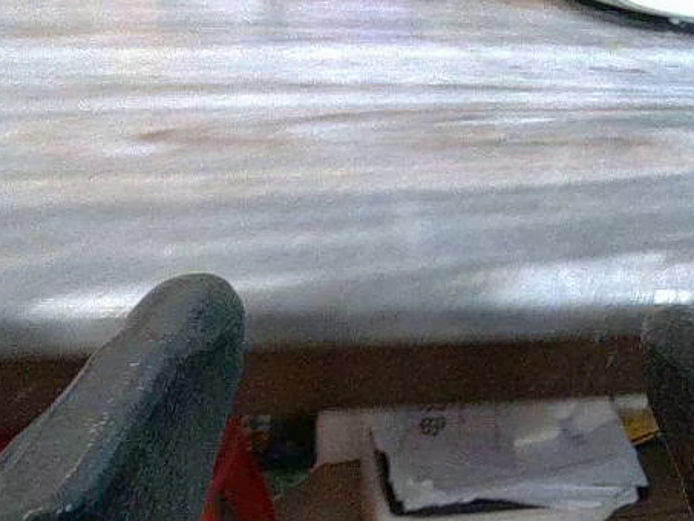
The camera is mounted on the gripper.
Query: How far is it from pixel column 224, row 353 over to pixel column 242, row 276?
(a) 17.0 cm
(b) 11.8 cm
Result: (b) 11.8 cm
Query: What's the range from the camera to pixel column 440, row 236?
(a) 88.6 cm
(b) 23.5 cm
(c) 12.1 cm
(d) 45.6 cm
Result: (b) 23.5 cm
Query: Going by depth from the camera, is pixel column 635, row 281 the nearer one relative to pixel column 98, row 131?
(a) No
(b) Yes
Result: (b) Yes
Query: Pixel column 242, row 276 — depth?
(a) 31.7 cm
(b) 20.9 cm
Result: (b) 20.9 cm
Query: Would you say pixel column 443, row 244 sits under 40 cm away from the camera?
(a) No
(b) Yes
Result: (b) Yes
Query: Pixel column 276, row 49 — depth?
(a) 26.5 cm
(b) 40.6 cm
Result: (b) 40.6 cm
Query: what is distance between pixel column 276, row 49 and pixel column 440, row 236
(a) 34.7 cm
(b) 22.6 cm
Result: (b) 22.6 cm
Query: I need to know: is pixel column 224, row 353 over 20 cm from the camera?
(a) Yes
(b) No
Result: (b) No
